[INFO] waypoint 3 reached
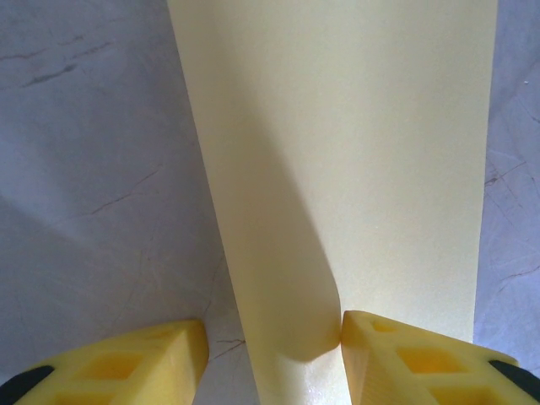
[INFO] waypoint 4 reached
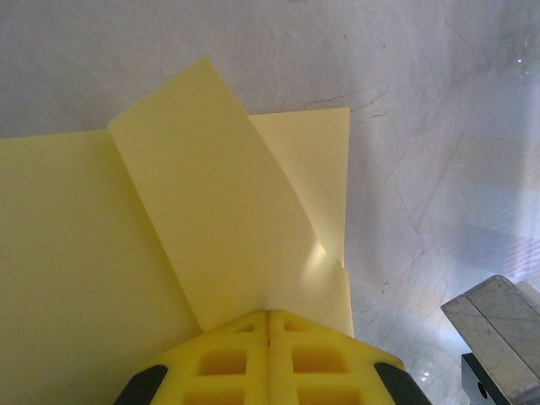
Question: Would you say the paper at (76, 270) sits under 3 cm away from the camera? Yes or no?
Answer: No

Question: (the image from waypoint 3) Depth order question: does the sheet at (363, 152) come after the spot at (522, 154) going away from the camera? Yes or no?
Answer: No

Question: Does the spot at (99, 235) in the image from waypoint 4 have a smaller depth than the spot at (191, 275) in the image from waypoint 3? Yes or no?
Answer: Yes

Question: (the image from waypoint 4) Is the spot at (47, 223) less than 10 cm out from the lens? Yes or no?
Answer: Yes

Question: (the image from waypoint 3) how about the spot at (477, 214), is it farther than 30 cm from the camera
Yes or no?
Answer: No

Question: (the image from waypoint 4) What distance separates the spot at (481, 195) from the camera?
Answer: 21.1 cm

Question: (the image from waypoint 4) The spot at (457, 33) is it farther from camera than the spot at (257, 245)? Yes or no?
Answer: Yes

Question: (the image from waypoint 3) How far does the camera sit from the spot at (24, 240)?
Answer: 6.9 cm

